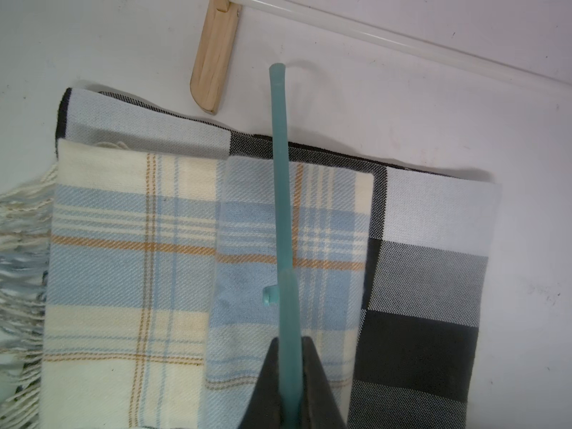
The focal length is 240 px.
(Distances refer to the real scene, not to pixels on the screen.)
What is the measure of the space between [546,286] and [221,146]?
407 millimetres

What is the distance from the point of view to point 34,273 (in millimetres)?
257

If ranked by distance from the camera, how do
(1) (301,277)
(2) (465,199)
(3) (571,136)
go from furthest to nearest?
(3) (571,136), (2) (465,199), (1) (301,277)

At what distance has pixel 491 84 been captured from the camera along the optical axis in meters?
0.273

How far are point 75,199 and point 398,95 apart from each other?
0.339m

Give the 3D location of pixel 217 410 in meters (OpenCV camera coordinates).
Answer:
(-0.066, 0.179, 0.238)

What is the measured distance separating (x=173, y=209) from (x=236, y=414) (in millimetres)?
197

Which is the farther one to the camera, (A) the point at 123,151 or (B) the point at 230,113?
(B) the point at 230,113

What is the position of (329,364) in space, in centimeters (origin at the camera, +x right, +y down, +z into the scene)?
(4.3, 13.6, 23.4)

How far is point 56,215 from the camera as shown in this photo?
0.219 metres

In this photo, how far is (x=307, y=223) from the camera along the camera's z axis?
21.6 centimetres

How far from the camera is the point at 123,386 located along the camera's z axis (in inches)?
9.34

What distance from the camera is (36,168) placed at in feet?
0.846

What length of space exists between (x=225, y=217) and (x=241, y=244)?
0.096 feet

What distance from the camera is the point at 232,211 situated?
0.235 m

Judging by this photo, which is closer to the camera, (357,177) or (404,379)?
(357,177)

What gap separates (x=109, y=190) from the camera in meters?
0.226
